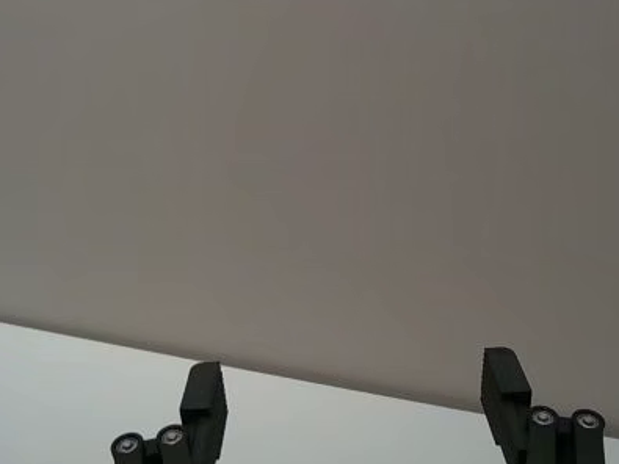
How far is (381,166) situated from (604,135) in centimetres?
13.4

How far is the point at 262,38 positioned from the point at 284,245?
0.138m

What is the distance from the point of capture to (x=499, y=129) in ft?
1.191

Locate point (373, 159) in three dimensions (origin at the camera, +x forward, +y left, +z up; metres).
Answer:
(0.389, -0.041, 0.046)

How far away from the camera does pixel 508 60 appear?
0.347 m

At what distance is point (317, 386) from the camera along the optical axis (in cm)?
44.1

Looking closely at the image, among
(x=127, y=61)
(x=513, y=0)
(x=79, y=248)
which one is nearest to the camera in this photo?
(x=513, y=0)

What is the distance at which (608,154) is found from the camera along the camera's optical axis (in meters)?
0.353

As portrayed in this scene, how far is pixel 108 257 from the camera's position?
46.5cm

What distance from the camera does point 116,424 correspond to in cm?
40.3

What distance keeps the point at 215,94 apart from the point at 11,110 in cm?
15.3

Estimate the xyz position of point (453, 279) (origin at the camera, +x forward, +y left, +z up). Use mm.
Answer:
(407, -96, -32)

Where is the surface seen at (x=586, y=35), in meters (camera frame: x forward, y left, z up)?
(0.331, -0.155, 0.110)

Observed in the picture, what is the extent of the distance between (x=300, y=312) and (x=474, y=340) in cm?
12.3

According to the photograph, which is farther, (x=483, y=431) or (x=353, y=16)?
(x=483, y=431)

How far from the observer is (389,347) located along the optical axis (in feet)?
1.435

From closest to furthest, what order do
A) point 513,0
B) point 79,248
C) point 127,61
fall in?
point 513,0
point 127,61
point 79,248

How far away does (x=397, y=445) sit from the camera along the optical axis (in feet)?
1.294

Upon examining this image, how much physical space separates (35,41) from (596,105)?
358 mm

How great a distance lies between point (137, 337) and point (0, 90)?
204 millimetres

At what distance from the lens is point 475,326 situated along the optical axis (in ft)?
1.366

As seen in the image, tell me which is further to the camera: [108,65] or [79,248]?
[79,248]

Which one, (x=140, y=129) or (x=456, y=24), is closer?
(x=456, y=24)
